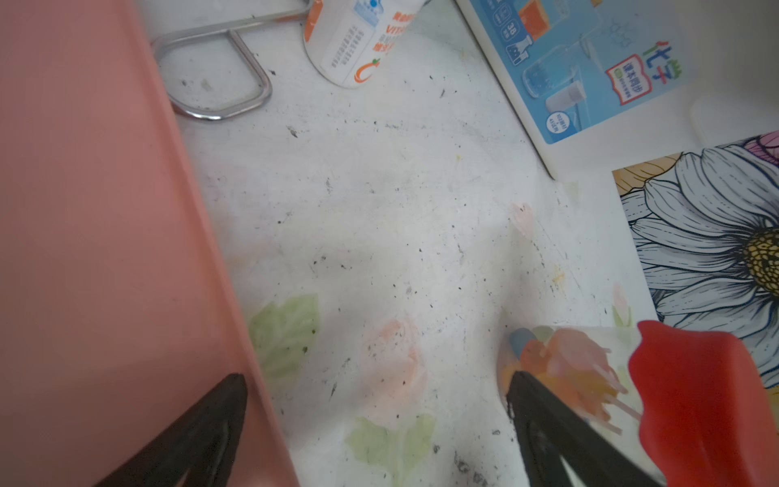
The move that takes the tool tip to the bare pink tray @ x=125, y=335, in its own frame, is 8.5 cm to the left, 1.9 cm up and 0.5 cm forward.
